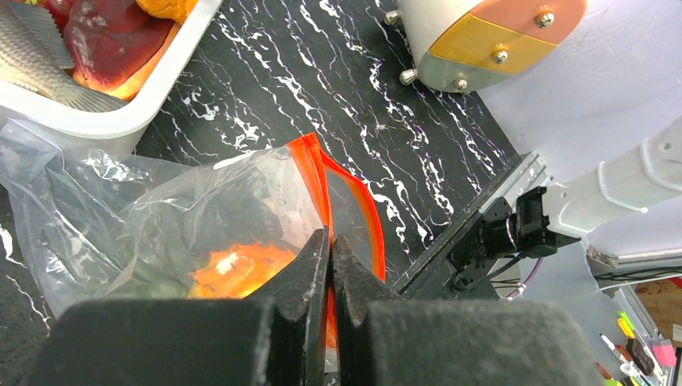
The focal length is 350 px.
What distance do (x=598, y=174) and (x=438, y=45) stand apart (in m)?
0.270

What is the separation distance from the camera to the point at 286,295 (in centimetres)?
8.0

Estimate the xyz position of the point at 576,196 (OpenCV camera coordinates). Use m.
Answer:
(0.291, 0.000, 0.415)

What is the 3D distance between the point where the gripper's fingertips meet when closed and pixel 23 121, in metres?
0.258

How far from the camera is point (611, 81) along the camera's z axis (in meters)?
0.599

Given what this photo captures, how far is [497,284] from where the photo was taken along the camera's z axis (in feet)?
1.894

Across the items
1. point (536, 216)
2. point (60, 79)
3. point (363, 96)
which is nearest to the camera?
point (60, 79)

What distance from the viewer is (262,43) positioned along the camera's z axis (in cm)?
49.3

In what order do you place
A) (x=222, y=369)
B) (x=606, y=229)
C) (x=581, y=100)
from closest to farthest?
(x=222, y=369) < (x=581, y=100) < (x=606, y=229)

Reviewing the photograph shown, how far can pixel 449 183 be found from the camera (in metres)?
0.596

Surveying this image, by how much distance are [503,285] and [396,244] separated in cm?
22.4

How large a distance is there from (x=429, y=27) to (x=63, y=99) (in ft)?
1.501

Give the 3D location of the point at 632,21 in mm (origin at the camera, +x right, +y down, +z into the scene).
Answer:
(472, -278, 545)

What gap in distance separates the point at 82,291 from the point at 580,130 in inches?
32.15

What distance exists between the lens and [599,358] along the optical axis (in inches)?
25.83

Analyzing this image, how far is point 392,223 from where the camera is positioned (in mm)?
509

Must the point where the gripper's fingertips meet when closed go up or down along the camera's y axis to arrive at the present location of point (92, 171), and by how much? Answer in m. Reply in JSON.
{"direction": "up", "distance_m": 0.041}

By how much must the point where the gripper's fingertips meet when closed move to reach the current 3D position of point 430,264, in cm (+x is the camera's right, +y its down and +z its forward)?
(14.5, 8.2, 36.7)

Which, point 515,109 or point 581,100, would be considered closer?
point 581,100

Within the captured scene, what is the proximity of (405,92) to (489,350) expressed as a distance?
2.042 ft

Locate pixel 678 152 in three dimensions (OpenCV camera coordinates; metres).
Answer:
(0.318, -0.041, 0.318)

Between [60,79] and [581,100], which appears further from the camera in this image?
[581,100]

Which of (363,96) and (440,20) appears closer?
(440,20)

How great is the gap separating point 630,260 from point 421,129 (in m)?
0.535

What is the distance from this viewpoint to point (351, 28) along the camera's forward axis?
594 mm

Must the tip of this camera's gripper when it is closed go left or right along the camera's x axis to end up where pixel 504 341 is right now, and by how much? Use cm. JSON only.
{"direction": "right", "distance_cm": 1.8}

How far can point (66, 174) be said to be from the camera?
29.6 centimetres
